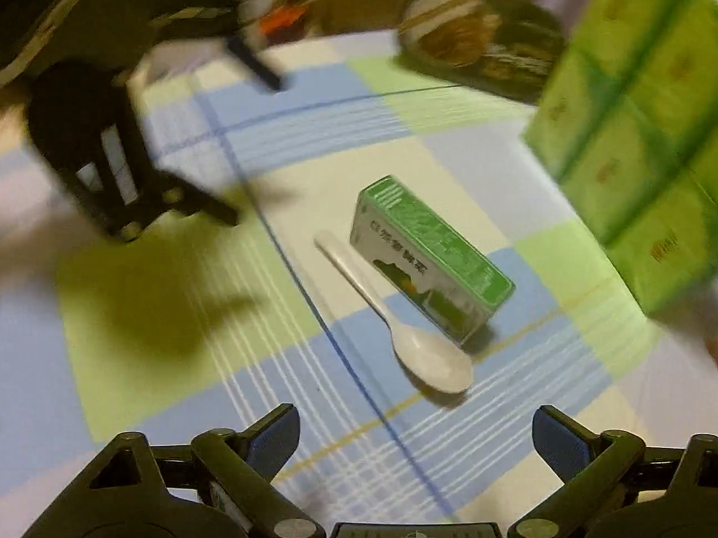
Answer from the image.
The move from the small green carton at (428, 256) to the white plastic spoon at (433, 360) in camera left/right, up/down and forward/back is 0.3 cm right, 6.2 cm down and 1.1 cm forward.
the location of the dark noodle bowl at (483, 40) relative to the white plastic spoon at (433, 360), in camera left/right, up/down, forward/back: 6.8 cm right, 33.5 cm up and 13.5 cm forward
